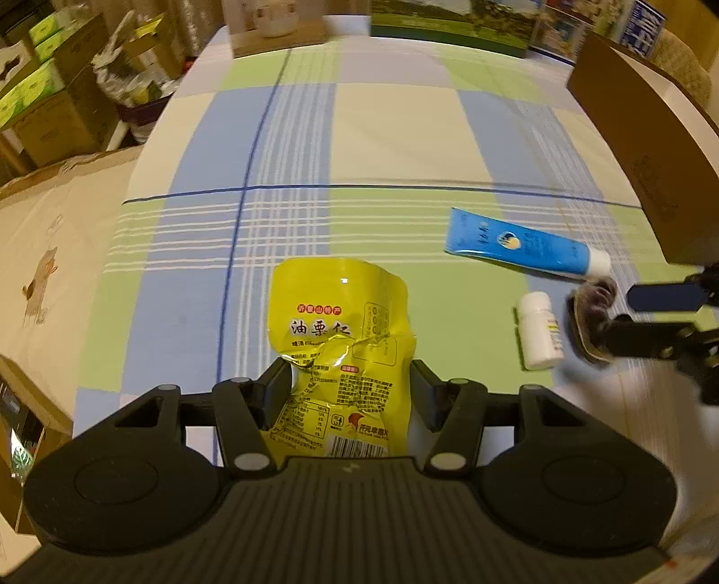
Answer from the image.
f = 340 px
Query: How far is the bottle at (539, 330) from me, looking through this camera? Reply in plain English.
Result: I'd estimate 0.186 m.
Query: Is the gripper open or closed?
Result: The gripper is open.
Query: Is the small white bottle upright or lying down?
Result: Lying down
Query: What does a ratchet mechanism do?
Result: It allows motion in one direction while blocking it in the other.
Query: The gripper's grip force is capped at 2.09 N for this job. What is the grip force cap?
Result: 2.09 N
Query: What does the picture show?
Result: A black robot gripper is positioned around a yellow snack pouch on a checked tablecloth, with a blue tube and a small white bottle nearby.
